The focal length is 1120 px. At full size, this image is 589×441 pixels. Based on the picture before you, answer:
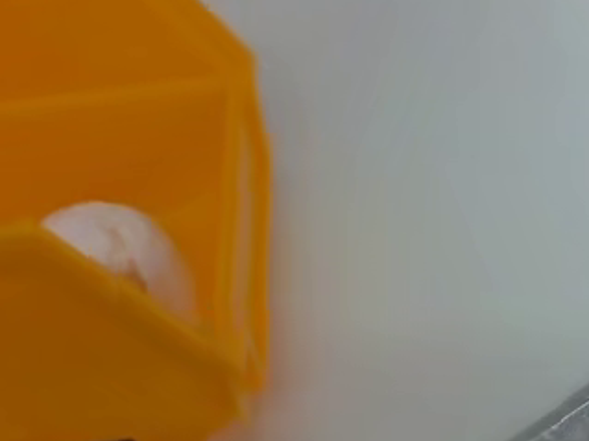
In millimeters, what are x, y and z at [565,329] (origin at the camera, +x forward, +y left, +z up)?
(359, -87, -35)

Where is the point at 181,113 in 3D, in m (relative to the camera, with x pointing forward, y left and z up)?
(0.394, 0.039, 0.037)

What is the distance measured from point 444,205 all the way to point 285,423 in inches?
4.18

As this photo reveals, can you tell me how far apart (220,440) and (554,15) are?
0.238m

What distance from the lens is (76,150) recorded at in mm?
405

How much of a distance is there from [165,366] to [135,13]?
0.131m

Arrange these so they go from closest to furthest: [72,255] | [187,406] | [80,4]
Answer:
[72,255]
[187,406]
[80,4]

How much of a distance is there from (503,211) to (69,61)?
16.0 centimetres

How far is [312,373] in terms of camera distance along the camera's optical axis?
36.6cm

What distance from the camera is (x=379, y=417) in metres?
0.349

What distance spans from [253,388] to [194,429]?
2.4 centimetres

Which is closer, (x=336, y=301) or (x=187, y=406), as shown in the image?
(x=187, y=406)

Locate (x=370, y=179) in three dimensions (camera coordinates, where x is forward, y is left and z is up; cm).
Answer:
(42.6, -2.9, 1.5)

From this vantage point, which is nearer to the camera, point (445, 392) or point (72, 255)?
point (72, 255)

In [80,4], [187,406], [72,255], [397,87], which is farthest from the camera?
[397,87]

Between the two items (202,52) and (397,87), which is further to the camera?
(397,87)

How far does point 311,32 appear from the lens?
502mm

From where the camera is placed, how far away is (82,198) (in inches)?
16.45

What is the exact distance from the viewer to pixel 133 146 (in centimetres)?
40.2

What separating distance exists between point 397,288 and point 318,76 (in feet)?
0.419

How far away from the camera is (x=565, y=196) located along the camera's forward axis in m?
0.401

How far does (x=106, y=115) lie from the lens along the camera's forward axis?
397 millimetres

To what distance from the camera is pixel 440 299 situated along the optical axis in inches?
14.89
